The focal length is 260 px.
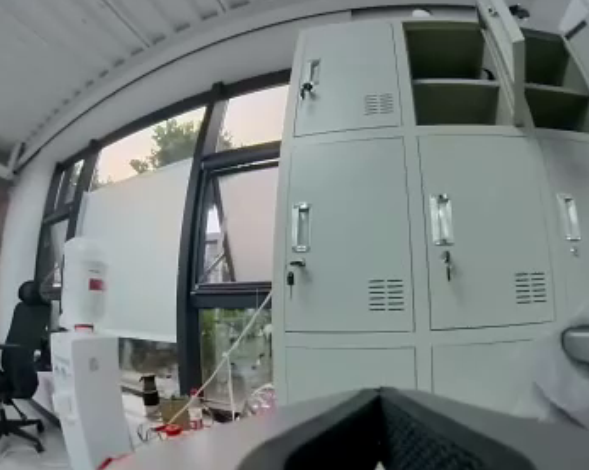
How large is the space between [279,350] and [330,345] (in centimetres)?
11.1

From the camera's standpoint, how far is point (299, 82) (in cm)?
69.4

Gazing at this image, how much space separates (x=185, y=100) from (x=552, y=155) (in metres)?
2.822

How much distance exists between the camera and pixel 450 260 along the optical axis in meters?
0.417

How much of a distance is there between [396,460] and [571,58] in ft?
3.593

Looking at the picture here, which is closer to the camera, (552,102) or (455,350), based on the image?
(455,350)

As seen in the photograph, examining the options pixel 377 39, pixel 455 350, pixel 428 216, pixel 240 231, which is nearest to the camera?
pixel 455 350

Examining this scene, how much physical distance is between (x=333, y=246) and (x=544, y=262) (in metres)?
0.433

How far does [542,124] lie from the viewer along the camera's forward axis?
0.544 m

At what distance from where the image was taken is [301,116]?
0.652 m

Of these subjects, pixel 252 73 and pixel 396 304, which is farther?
pixel 252 73

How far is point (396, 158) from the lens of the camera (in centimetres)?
51.8

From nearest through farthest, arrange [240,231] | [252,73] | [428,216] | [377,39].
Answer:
[428,216], [377,39], [240,231], [252,73]

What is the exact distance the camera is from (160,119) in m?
2.511

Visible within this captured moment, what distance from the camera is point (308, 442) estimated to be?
0.061 m

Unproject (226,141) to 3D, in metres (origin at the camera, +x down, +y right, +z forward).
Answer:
(-0.732, -0.551, 2.066)

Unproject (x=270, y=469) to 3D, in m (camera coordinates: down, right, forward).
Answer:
(0.056, -0.010, 0.050)

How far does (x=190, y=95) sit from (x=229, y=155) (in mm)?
1026

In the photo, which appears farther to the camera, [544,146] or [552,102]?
[552,102]

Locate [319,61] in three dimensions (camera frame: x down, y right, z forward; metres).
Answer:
(-0.507, 0.047, 0.694)

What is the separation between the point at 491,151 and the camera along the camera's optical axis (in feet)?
1.437

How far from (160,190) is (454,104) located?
7.245ft

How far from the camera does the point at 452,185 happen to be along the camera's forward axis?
17.87 inches
